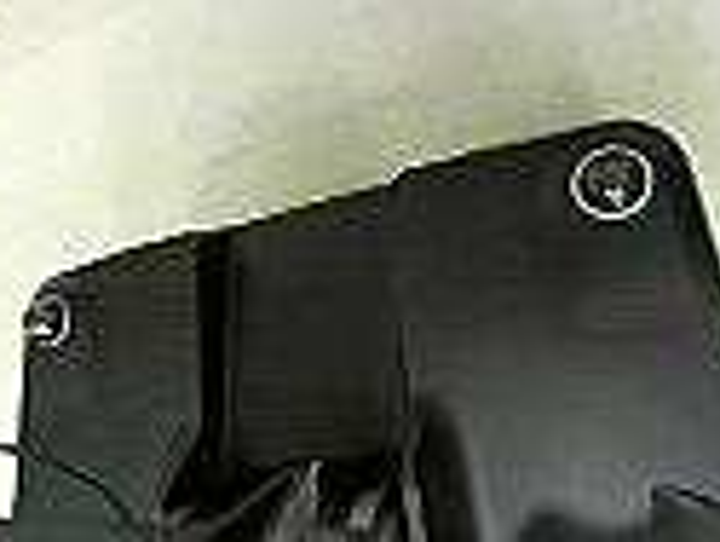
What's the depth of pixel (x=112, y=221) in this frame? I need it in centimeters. Roughly 89.4 cm from the viewpoint.
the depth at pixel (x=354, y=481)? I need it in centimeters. Roughly 37.3 cm from the viewpoint.
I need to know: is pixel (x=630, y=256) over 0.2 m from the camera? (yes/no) yes
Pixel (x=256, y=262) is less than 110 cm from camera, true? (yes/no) yes
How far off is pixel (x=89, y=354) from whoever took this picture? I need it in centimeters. Pixel (x=89, y=354) sits about 52.5 cm away.
